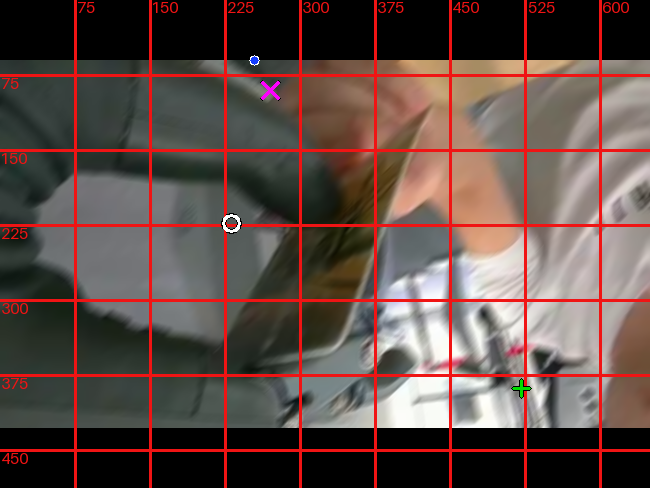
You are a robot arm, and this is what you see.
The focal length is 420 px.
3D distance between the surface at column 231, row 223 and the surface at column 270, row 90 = 55 cm.
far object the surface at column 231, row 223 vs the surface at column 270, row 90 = The surface at column 270, row 90.
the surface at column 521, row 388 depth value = 153 cm.
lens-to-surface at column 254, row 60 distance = 136 cm.
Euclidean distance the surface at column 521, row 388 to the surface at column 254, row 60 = 150 cm.
